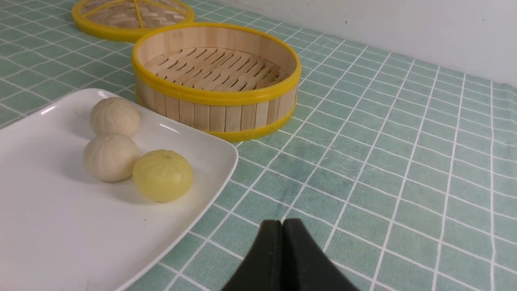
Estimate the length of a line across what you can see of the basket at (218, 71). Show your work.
True size ≈ 20.7 cm
Edges: (132, 62), (296, 96)
Size in pixels = √((296 − 132)² + (96 − 62)²) = 167 px
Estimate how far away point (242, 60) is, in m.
0.584
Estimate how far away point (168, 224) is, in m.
0.333
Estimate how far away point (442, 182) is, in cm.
43.8
